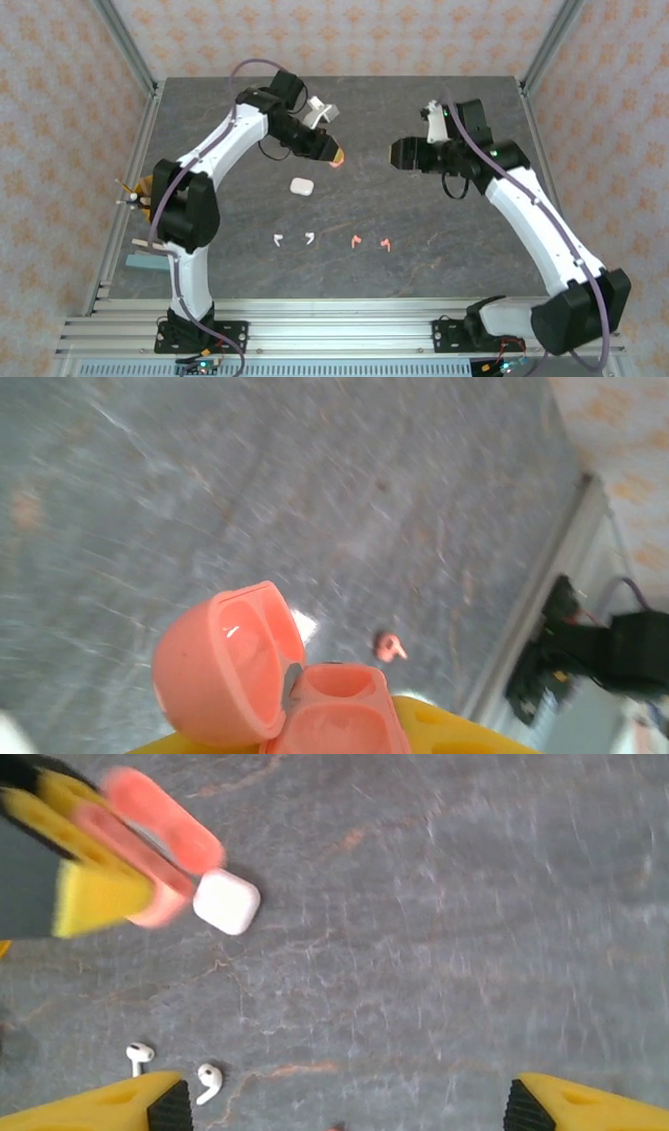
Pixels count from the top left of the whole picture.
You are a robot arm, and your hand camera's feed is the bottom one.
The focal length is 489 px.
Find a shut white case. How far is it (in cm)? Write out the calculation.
Pixel: (227, 901)
Edges: (213, 926), (238, 878)
Span in the image = √((238 − 213)² + (926 − 878)²) = 54 px
True span ≈ 4.3 cm
Depth = focal length × true span / span in the image = 489 × 4.3 / 54 = 38.9 cm
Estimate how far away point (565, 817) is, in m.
0.309
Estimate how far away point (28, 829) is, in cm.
17.6
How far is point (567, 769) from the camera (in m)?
0.314
